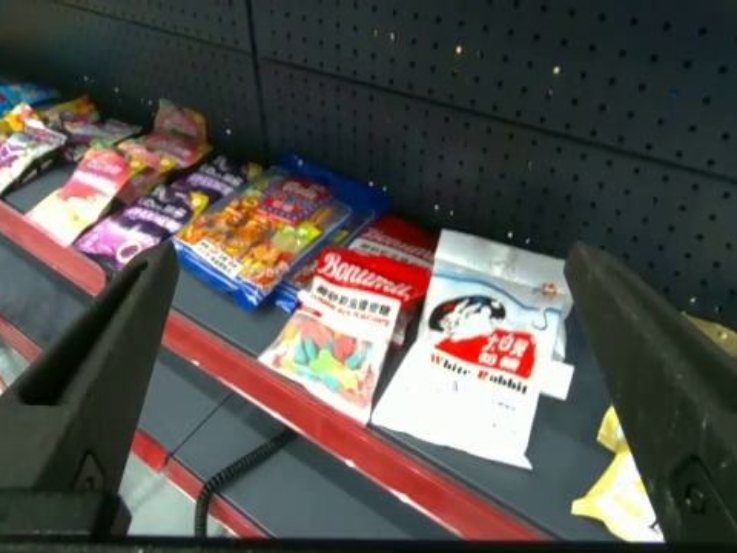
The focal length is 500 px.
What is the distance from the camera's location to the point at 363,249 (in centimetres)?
60.7

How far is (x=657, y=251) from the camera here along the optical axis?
0.539 meters

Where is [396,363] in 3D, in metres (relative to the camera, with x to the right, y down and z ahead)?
(0.028, 0.086, 0.500)

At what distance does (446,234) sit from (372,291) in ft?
0.325

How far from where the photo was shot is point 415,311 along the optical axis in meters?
0.522

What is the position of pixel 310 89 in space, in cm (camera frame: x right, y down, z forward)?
(-7.4, -23.8, 64.3)

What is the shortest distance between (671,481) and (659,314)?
0.101 feet

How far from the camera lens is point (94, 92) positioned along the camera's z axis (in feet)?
2.989

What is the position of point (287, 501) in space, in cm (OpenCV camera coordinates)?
(-13.1, 36.7, 81.1)

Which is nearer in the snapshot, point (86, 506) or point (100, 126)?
point (86, 506)

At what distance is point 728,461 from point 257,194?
62.4 centimetres

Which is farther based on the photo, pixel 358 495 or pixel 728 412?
pixel 358 495

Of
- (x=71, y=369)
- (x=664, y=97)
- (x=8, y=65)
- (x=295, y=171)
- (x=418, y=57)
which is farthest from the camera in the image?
(x=8, y=65)

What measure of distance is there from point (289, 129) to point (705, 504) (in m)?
0.687

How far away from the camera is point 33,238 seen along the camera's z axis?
0.660 metres

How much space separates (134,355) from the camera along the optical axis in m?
0.097

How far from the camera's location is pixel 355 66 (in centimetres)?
59.0

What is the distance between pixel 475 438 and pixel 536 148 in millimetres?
301

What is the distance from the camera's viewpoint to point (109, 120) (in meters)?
0.878

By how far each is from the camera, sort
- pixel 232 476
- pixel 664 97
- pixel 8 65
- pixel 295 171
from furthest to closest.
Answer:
pixel 8 65, pixel 232 476, pixel 295 171, pixel 664 97

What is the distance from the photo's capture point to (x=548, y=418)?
47.0 centimetres

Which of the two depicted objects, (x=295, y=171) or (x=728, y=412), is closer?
(x=728, y=412)

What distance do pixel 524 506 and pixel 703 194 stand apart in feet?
1.064
